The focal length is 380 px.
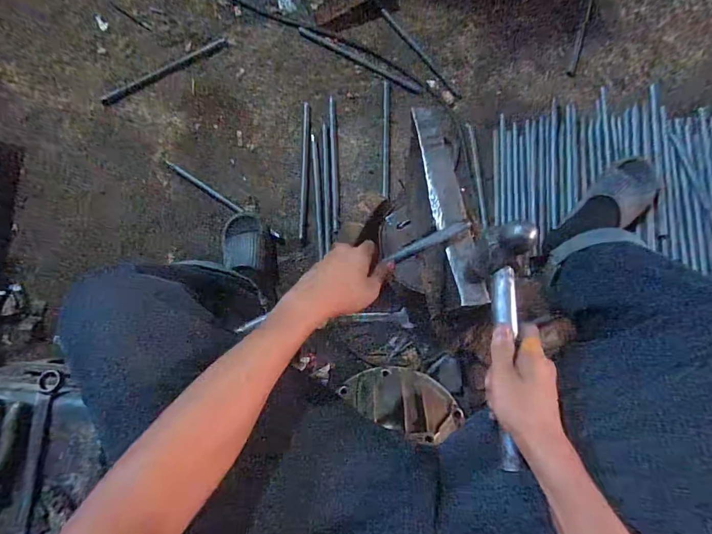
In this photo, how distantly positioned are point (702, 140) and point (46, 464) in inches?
50.38

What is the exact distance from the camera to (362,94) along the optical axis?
937 mm

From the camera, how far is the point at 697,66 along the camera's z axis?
93.5 cm

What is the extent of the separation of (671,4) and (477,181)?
2.398 feet

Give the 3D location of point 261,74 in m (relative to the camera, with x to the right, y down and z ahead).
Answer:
(-0.238, -0.483, 0.951)

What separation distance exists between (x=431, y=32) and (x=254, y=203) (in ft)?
2.08

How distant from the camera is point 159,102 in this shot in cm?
93.5

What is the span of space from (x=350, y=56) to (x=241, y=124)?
32.6 cm

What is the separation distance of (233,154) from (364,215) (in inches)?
16.33

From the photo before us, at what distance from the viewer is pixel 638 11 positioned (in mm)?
988

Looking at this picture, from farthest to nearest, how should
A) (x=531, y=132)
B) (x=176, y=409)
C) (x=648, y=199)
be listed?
(x=531, y=132)
(x=648, y=199)
(x=176, y=409)

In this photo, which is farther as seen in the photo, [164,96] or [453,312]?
[164,96]

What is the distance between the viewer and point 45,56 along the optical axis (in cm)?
93.7

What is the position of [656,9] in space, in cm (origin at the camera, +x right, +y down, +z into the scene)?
(78.4, -67.0, 98.8)

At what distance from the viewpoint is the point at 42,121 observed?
904 mm

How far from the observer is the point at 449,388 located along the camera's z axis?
0.81 m

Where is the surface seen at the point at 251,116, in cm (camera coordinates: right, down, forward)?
(-25.8, -37.1, 93.3)

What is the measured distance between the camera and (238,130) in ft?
3.04

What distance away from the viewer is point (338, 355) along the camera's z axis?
33.38 inches

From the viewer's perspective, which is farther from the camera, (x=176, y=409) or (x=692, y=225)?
(x=692, y=225)

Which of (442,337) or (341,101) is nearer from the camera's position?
(442,337)

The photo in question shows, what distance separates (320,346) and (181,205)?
1.530 ft

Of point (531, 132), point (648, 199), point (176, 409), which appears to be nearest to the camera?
point (176, 409)
